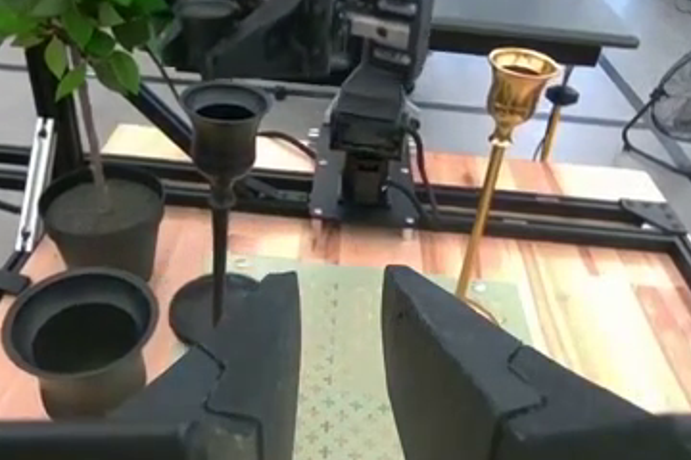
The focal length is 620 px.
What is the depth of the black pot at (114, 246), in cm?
61.5
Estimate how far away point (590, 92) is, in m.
3.109
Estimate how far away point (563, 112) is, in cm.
292.5
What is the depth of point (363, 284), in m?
0.659
